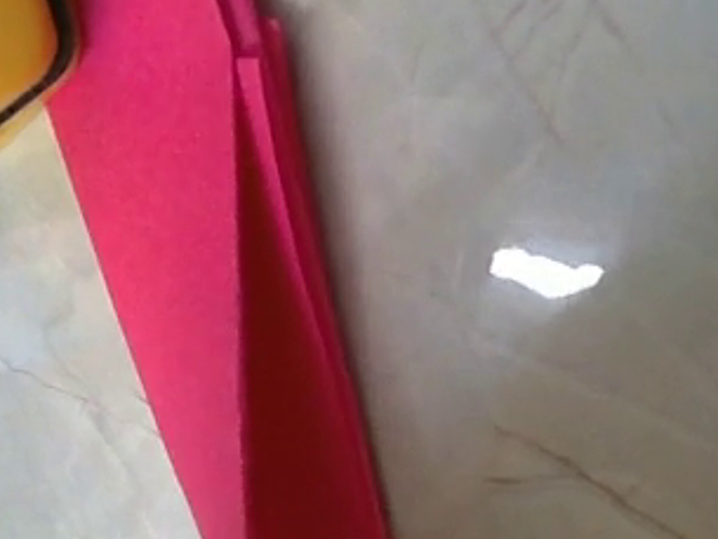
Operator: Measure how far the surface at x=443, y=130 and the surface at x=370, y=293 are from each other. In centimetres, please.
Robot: 1.6 cm
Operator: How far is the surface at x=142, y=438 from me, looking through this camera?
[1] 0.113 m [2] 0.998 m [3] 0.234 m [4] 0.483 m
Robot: [1]
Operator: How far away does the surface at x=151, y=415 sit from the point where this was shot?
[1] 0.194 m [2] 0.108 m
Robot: [2]
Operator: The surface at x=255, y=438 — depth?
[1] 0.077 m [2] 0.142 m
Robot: [1]
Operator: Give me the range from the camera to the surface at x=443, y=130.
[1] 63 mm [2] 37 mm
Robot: [1]
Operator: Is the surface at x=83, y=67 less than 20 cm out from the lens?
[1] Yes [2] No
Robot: [1]
